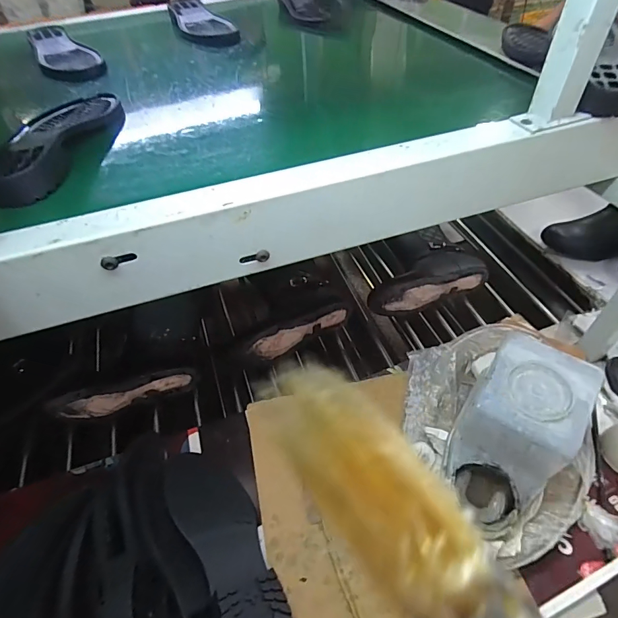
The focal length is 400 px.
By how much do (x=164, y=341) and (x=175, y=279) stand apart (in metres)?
0.351

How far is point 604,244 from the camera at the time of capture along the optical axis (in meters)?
0.744

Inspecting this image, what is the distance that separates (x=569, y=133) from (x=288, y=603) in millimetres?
597

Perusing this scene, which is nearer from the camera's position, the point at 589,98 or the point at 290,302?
the point at 589,98

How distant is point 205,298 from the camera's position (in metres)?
0.692

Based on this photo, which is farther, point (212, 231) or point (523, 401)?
point (523, 401)

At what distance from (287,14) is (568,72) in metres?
0.595

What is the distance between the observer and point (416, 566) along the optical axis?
16.52 inches

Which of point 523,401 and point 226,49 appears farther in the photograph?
point 226,49

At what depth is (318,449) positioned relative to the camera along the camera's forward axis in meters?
0.518

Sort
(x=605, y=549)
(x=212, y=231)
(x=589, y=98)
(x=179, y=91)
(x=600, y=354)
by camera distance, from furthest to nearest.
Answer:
(x=600, y=354), (x=179, y=91), (x=605, y=549), (x=589, y=98), (x=212, y=231)

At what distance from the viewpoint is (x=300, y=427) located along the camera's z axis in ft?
1.778

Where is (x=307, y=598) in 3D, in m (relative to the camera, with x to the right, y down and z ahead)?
(-0.002, 0.302, 0.416)

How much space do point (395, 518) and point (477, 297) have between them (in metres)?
0.786

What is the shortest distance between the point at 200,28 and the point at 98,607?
85.2 cm

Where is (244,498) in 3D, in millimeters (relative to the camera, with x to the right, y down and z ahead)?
(-79, 231, 487)

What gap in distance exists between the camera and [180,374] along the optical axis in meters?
0.628

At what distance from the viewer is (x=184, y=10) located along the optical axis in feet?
2.512

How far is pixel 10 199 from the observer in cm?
37.8

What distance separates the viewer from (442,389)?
551 mm

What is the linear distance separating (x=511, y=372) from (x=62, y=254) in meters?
0.439

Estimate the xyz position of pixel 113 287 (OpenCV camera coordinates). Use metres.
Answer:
(-0.176, -0.019, 0.360)

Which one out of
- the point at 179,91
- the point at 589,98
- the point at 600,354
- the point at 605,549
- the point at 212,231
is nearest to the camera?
the point at 212,231
